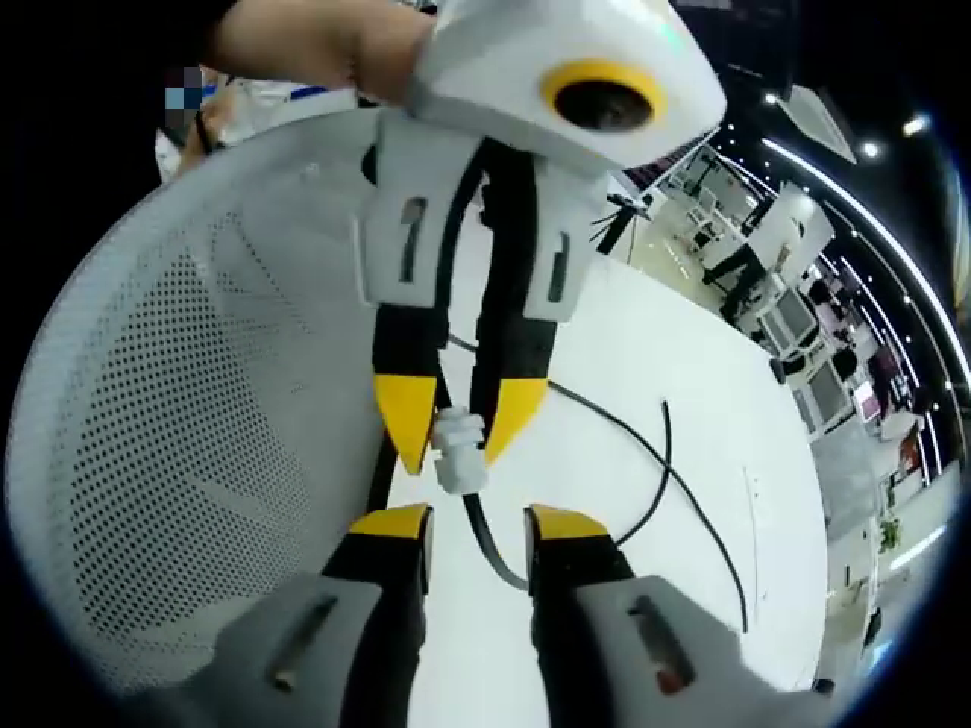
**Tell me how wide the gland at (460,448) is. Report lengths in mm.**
About 16mm.

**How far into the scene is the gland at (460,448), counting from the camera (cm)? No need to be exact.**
About 11cm.

